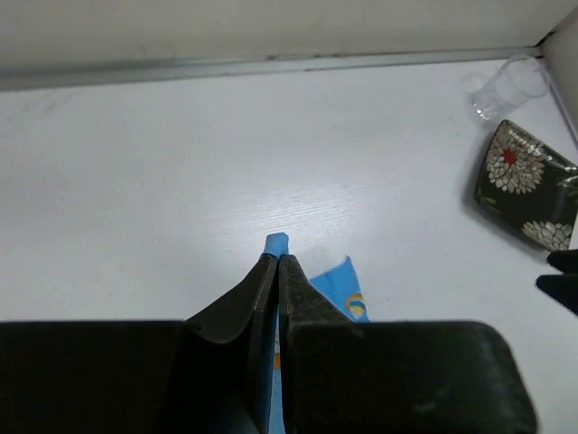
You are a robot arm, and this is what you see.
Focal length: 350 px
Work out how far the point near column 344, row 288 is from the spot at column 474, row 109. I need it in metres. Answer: 0.430
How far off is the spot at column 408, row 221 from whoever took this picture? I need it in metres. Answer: 0.550
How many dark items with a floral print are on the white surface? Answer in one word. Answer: One
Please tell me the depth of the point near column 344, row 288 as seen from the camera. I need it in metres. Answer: 0.493
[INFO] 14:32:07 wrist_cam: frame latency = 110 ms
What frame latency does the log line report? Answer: 110 ms
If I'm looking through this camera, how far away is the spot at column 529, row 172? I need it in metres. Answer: 0.621
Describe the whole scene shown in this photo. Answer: A black gripper reaches in from the bottom over a plain white surface with a pale raised edge along the back. Behind the gripper is a blue item with a yellow-orange pattern. On the right are a clear glass and a dark pouch-like item with a floral print.
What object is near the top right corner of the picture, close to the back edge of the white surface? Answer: A clear glass
